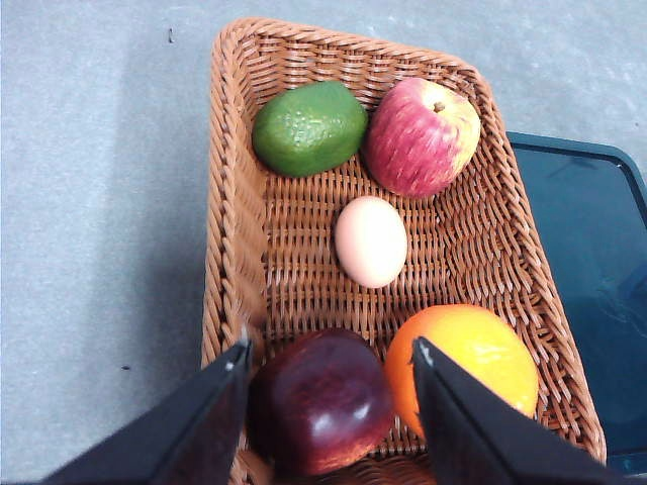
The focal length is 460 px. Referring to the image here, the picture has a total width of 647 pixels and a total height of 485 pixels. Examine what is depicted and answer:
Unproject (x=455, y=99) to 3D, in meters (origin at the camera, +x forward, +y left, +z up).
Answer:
(0.300, -0.077, 0.093)

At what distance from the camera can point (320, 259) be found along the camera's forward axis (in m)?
0.295

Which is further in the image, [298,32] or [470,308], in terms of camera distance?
[298,32]

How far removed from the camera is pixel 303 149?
277 mm

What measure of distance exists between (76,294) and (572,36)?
566 mm

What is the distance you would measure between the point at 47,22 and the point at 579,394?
1.387ft

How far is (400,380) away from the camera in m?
0.232

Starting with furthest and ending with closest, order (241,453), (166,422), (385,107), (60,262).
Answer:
(385,107) > (60,262) > (241,453) > (166,422)

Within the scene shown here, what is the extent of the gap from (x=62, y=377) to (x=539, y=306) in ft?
0.858

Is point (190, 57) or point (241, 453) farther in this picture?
point (190, 57)

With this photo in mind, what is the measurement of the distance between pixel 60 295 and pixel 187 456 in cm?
21.1

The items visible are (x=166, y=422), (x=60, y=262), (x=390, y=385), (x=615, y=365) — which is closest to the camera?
(x=166, y=422)

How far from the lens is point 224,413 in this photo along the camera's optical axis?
0.101 metres

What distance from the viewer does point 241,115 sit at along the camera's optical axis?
0.280m

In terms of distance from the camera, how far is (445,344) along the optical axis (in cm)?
22.9

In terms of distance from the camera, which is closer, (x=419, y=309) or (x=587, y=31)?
(x=419, y=309)

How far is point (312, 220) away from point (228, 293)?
0.354 ft

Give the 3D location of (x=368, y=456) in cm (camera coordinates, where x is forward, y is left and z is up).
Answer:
(24.9, -1.7, -11.6)

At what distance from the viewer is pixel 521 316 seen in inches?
10.75

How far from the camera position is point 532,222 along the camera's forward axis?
0.947 feet

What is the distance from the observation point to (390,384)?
0.237 m

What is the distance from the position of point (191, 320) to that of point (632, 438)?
300mm

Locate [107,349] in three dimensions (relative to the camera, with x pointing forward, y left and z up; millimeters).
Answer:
(247, 122, -57)
